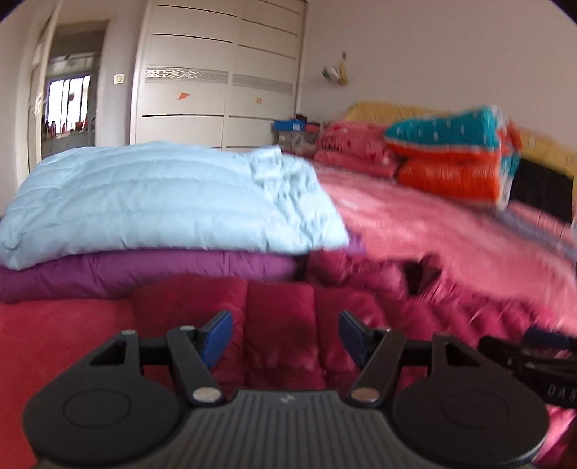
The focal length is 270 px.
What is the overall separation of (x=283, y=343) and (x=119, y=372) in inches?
4.84

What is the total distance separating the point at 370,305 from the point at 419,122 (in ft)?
3.835

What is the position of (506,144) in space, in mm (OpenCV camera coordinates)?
(932, -472, 791)

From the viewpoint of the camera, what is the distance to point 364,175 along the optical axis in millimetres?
1323

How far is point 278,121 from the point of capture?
208.0cm

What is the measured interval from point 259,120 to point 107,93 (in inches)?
52.04

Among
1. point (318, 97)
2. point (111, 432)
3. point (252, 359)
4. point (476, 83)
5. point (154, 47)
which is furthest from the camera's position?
point (318, 97)

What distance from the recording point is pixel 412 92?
4.599 feet

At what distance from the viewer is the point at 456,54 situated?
1.064m

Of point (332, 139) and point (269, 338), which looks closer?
point (269, 338)

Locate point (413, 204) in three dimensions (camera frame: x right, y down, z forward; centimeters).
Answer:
(44.7, -18.1, 87.1)

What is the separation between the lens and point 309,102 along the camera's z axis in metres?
2.084

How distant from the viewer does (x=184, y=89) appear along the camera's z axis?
5.336 feet

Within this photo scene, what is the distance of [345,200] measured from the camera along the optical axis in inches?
30.71

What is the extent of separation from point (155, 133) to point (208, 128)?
425mm

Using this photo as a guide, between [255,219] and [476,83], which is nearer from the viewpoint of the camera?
[255,219]

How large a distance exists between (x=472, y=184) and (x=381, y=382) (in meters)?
1.128

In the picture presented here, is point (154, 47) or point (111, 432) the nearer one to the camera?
point (111, 432)

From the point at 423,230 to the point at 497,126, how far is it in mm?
666

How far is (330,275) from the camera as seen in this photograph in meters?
0.272

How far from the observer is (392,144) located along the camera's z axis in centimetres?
115.9

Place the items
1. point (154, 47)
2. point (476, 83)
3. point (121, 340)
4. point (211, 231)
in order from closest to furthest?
point (121, 340) → point (211, 231) → point (476, 83) → point (154, 47)

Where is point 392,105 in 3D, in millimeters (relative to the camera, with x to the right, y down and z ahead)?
(703, -991, 1497)
